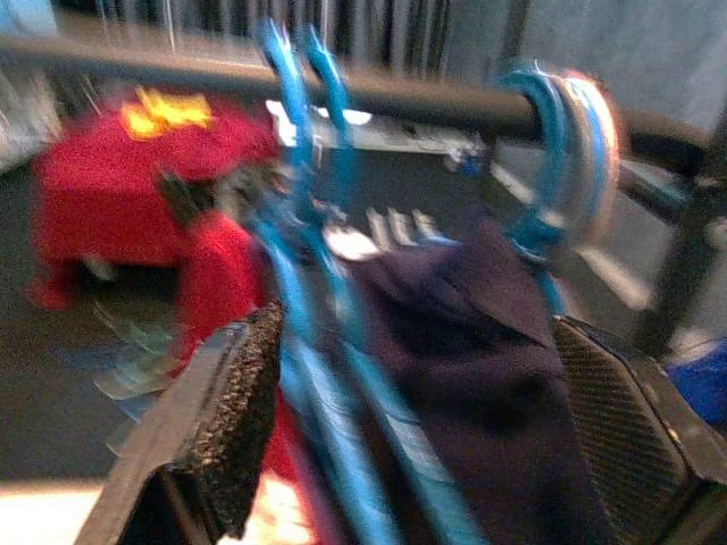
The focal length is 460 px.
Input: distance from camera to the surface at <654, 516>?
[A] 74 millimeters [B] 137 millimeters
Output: A
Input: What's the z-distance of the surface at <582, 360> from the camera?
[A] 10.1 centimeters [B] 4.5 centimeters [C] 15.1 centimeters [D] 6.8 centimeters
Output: A
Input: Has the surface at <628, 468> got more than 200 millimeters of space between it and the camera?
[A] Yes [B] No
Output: B
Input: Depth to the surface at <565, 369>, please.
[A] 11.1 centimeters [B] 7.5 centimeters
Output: A
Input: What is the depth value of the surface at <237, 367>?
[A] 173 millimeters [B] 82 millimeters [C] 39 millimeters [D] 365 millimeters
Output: B
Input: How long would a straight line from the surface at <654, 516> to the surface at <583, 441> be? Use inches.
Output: 0.9 inches
